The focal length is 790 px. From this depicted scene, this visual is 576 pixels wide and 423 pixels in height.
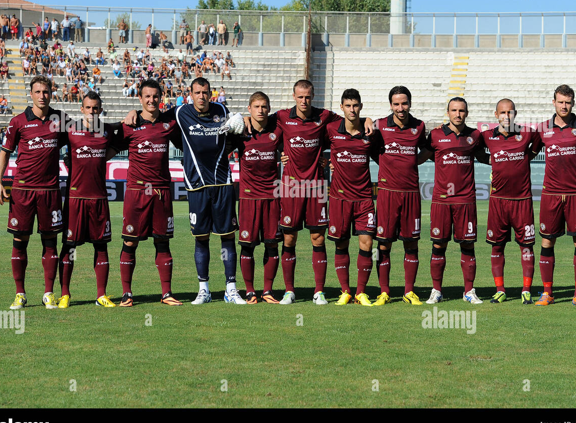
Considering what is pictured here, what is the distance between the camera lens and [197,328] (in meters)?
7.46

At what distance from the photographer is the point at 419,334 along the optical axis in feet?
23.6

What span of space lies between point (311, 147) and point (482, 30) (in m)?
34.9

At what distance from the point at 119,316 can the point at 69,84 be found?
3172 centimetres

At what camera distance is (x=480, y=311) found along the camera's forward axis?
836cm

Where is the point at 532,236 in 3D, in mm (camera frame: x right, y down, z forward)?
(2869, 299, 9182)

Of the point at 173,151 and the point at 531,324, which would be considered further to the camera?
the point at 173,151

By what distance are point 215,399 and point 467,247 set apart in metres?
4.88

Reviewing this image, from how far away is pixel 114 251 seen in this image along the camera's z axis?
13.9 metres

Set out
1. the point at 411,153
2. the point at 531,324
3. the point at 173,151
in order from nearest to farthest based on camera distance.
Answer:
the point at 531,324
the point at 411,153
the point at 173,151

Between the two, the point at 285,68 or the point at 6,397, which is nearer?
the point at 6,397

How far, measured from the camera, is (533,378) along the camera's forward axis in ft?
18.8

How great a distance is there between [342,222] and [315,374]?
137 inches

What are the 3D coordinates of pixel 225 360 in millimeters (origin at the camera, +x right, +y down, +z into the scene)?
(-499, 1181, 6236)

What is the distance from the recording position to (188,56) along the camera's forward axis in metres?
40.1

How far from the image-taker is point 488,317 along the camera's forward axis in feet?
26.4

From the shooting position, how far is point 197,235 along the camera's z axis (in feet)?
29.7

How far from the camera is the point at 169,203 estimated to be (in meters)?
8.95

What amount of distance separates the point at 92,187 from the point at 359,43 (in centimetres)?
3538

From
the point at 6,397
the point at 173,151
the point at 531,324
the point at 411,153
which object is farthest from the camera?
the point at 173,151

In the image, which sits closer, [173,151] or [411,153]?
[411,153]

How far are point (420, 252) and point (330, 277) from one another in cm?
368

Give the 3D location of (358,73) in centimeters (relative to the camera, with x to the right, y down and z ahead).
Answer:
(368, -727, 4128)
